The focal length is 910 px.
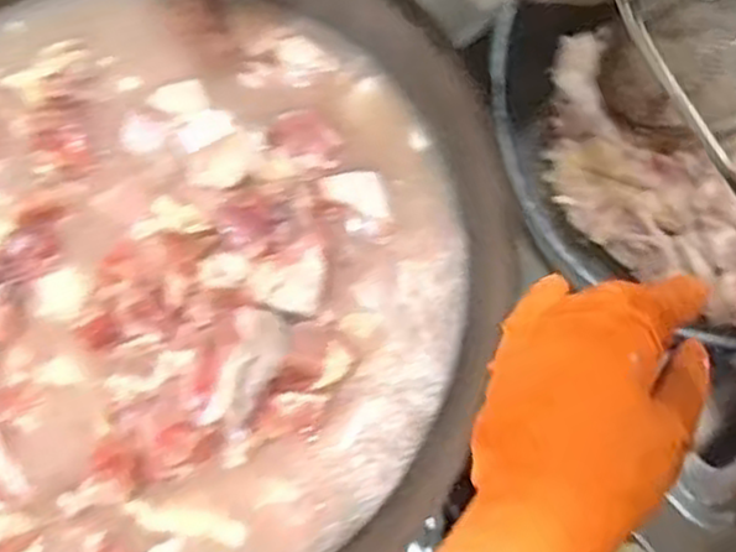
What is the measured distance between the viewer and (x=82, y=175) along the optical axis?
2.089 ft

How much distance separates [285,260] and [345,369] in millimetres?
80

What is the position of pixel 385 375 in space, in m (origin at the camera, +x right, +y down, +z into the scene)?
(0.013, 0.061, 0.574)

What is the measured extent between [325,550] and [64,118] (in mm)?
324

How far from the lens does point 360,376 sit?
0.577 m

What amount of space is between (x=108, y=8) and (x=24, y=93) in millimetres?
89

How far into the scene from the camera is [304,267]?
58.0 centimetres

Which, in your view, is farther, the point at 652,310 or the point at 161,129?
the point at 161,129

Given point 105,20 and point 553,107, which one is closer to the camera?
point 105,20

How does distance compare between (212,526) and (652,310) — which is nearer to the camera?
(652,310)

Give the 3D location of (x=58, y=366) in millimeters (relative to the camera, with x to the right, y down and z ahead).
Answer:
(-180, 54, 602)

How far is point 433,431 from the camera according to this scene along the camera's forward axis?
55.9 centimetres

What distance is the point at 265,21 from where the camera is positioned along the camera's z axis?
652 millimetres

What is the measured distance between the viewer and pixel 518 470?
0.386m

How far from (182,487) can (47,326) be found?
0.424ft

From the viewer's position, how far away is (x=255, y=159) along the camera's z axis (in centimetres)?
61.1

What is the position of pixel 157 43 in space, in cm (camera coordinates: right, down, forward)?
(-14.5, -16.7, 69.8)

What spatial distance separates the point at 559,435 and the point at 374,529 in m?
0.202

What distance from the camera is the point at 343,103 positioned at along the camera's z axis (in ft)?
2.060

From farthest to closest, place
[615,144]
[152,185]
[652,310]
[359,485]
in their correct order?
[615,144] > [152,185] > [359,485] > [652,310]

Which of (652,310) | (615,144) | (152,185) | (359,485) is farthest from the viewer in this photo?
(615,144)

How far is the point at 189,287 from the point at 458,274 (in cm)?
16.0

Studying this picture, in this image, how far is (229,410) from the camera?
1.684ft
